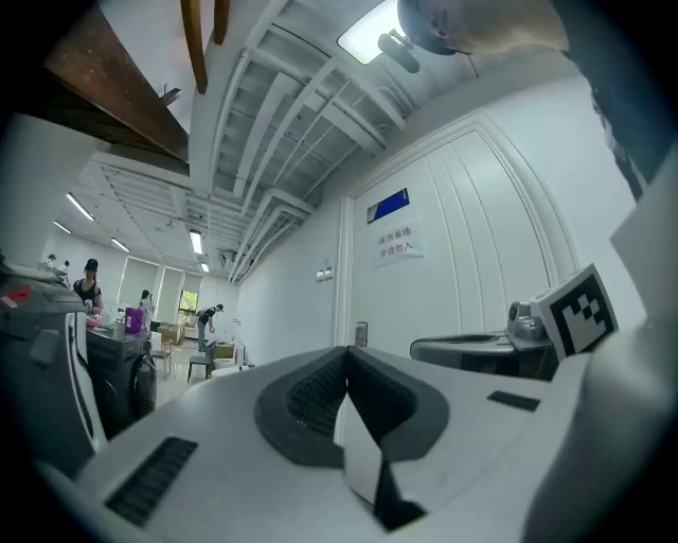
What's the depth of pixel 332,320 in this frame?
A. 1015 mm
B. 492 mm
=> A
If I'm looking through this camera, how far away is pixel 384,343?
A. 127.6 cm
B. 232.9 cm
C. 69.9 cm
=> C
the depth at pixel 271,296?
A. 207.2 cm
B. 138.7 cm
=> A
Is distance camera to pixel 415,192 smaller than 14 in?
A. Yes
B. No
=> B
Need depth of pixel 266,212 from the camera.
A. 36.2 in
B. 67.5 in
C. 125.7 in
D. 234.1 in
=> B
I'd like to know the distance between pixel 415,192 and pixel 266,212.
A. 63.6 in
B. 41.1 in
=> A
